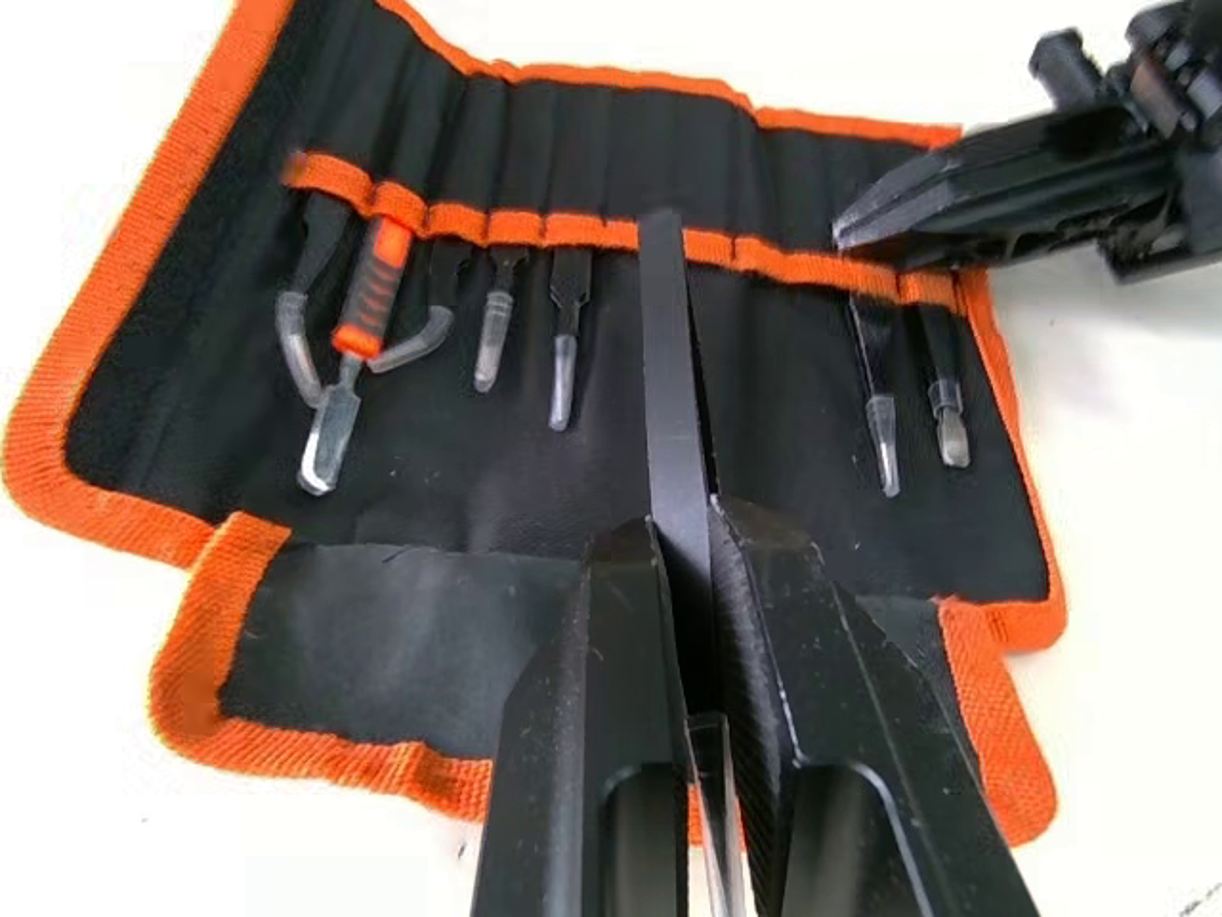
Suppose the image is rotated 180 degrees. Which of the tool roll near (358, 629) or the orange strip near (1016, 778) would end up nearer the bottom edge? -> The tool roll
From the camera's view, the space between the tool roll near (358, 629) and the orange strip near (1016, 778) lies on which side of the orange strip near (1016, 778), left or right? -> Left
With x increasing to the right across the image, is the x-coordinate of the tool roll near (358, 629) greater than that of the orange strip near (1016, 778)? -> No
